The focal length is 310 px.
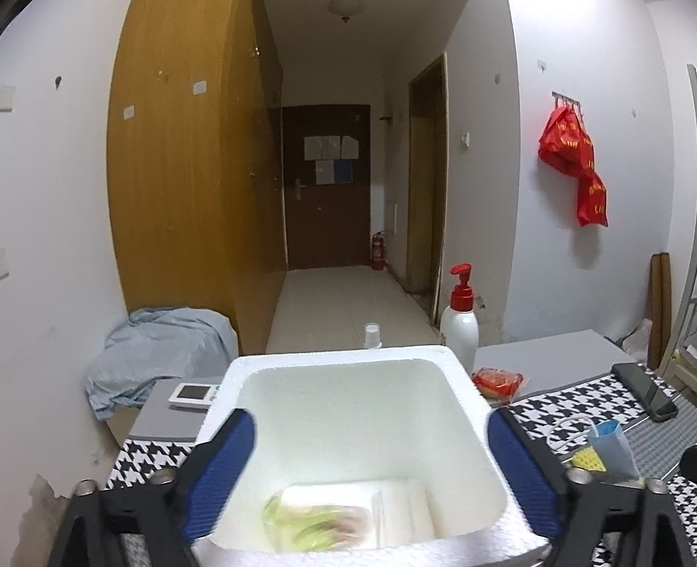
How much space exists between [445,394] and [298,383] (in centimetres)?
10.8

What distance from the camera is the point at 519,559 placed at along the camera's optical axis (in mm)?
75

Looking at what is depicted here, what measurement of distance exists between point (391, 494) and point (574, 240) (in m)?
1.597

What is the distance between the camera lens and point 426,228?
2.769 meters

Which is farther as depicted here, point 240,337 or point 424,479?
point 240,337

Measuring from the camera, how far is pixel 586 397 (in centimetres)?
36.3

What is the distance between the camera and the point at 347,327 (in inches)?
91.96

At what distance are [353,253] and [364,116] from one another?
173.8 centimetres

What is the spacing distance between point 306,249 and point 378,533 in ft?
12.295

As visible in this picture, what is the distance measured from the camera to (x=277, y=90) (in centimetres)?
282.6

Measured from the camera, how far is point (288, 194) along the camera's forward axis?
3634mm

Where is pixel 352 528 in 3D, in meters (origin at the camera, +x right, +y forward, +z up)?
(0.000, 0.203, -0.203)

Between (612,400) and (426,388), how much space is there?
398 mm

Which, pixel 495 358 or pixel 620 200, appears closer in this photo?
pixel 495 358

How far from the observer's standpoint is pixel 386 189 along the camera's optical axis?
11.724ft

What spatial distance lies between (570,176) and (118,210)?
6.879ft

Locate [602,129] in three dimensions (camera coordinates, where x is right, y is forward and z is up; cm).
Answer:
(131.8, 111.9, 89.9)

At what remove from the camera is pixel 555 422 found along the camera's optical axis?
1.079 ft

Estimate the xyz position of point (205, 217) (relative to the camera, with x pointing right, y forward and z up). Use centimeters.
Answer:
(-60.3, 121.1, 29.2)

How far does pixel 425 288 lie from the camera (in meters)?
2.931

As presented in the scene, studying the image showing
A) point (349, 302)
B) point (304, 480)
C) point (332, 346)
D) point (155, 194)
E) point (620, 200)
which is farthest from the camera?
point (349, 302)

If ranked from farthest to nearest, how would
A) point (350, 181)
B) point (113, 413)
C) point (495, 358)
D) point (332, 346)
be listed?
point (350, 181) > point (332, 346) > point (113, 413) > point (495, 358)

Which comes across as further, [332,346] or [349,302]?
[349,302]
